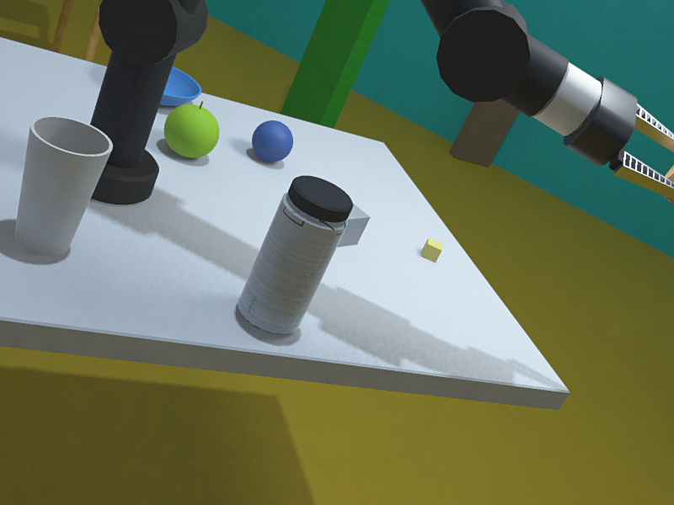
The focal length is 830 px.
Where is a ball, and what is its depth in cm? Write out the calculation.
Location: (272, 140)
Edges: (272, 120), (272, 162)
Apparent span = 162 - 120 = 42 px
Physical span ≈ 5.5 cm
Depth = focal length × physical span / apparent span = 830 × 5.5 / 42 = 108.7 cm
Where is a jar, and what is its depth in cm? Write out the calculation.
Location: (295, 254)
Edges: (259, 329), (328, 182)
Apparent span = √((328 - 259)² + (329 - 182)²) = 162 px
Physical span ≈ 15.3 cm
Depth = focal length × physical span / apparent span = 830 × 15.3 / 162 = 78.4 cm
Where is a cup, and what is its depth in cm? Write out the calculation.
Location: (58, 182)
Edges: (53, 255), (73, 119)
Apparent span = √((73 - 53)² + (255 - 119)²) = 137 px
Physical span ≈ 12.5 cm
Depth = focal length × physical span / apparent span = 830 × 12.5 / 137 = 75.7 cm
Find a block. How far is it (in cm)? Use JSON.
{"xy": [431, 250], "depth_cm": 108.2}
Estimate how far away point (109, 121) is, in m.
0.86
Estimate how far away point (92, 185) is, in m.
0.74
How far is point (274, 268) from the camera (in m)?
0.76
